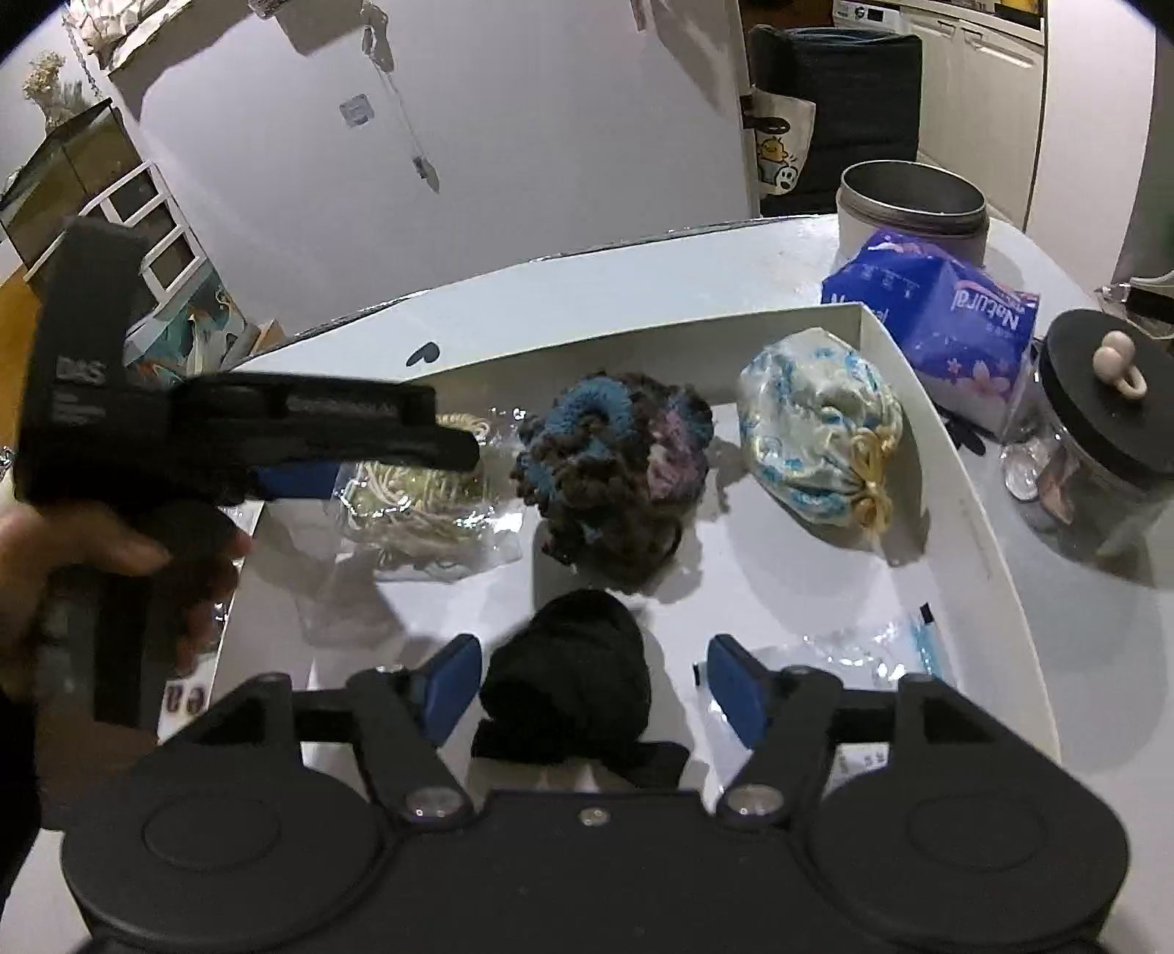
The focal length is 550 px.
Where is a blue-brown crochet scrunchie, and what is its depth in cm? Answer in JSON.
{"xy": [617, 470], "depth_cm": 20.9}
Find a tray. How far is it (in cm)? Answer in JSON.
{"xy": [947, 470], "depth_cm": 18.5}
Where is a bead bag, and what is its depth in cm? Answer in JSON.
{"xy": [412, 507], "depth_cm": 24.8}
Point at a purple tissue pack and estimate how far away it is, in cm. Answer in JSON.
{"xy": [947, 316], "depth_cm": 22.1}
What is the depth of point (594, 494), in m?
0.205
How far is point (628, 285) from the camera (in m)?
0.372
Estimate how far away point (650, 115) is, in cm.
78.8
